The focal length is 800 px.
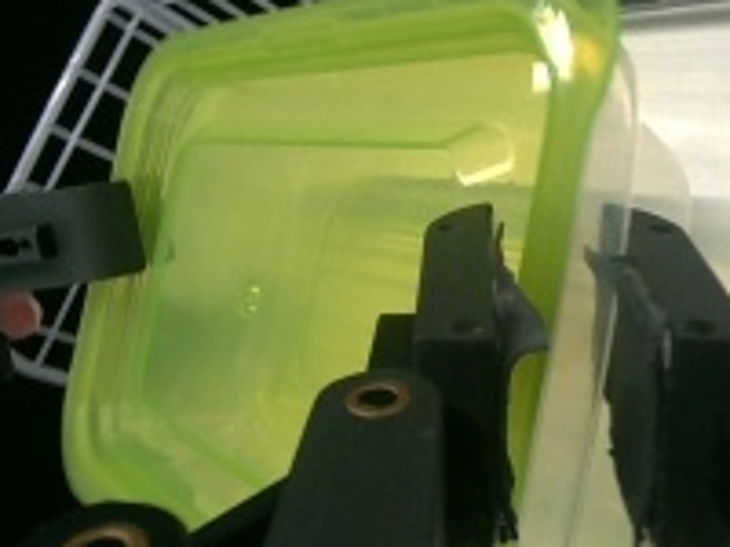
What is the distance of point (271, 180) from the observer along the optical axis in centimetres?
19.4

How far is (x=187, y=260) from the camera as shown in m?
0.206

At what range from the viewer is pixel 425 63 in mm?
159

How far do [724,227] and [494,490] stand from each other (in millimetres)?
93

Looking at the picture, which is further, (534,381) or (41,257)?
(41,257)

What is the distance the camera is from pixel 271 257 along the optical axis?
0.192m

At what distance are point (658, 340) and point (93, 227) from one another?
0.516ft

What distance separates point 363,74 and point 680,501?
122 mm

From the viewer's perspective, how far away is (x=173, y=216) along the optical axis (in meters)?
0.209

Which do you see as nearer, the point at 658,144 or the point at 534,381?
the point at 534,381

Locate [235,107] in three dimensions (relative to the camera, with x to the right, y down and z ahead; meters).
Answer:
(-0.031, -0.041, 0.201)

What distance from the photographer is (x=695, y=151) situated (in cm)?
15.6

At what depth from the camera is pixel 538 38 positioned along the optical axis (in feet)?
0.339

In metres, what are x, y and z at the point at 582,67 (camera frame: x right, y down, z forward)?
(0.026, -0.024, 0.090)

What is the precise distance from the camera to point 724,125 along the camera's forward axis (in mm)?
153

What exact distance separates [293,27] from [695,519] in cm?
13.6

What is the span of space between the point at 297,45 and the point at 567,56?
3.79 inches

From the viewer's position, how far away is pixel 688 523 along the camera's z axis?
0.076 meters

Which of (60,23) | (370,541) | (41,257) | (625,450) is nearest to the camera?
(370,541)

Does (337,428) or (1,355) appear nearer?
(337,428)

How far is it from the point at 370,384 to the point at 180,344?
137 mm

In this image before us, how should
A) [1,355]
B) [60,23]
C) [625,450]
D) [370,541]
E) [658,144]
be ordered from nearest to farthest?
1. [370,541]
2. [625,450]
3. [658,144]
4. [1,355]
5. [60,23]

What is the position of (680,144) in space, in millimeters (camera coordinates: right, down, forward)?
(67, -27, 160)
